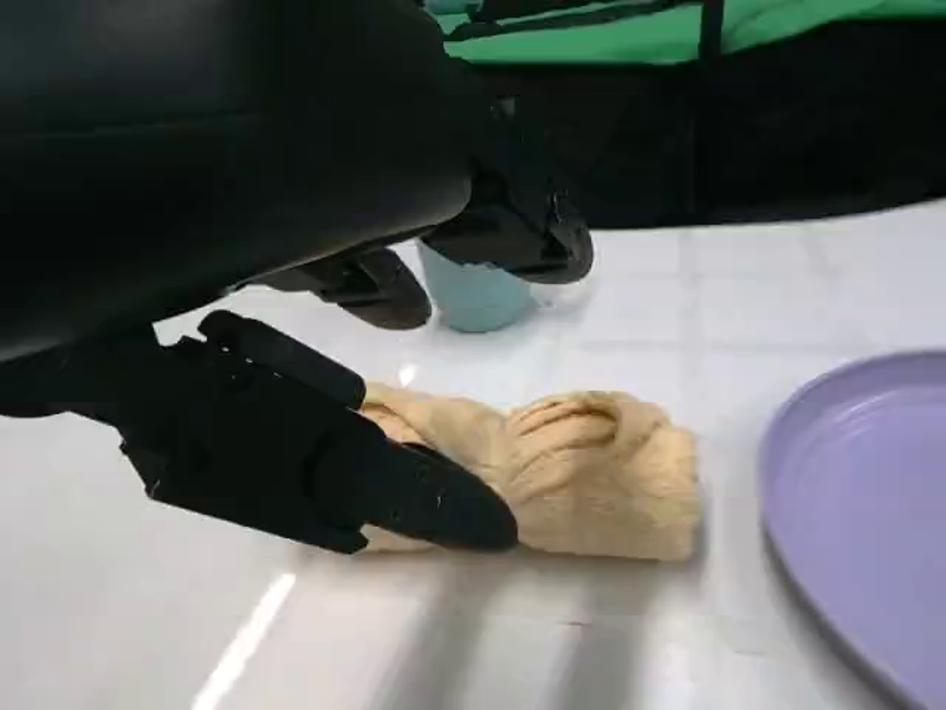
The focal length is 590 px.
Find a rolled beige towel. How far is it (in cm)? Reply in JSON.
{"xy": [591, 471], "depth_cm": 22.1}
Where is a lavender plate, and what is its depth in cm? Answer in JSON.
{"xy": [872, 518], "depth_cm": 22.5}
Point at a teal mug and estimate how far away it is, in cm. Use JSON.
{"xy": [473, 296], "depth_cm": 38.8}
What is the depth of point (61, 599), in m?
0.273
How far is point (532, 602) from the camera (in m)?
0.229
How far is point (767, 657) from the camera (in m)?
0.196
